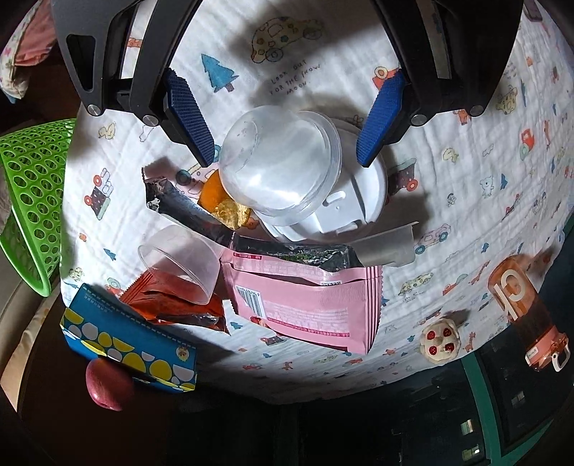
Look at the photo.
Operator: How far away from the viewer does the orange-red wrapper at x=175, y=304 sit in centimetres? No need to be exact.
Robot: It's roughly 15 cm from the lens.
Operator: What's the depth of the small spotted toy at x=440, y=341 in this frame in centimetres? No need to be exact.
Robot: Estimated at 26 cm.
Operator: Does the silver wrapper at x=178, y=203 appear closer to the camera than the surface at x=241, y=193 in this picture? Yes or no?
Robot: no
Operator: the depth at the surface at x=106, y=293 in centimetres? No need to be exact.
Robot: Roughly 23 cm.
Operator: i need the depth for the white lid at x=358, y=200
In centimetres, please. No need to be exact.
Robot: Maybe 13 cm.
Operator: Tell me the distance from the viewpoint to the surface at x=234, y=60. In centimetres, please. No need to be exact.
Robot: Close to 11 cm.
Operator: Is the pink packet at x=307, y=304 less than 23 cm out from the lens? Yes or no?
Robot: yes
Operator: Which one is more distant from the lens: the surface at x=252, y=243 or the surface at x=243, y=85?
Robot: The surface at x=252, y=243 is deeper.
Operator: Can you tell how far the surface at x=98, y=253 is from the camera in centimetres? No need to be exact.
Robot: Maybe 18 cm.
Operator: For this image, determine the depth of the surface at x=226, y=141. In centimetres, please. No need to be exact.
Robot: Looks like 11 cm.
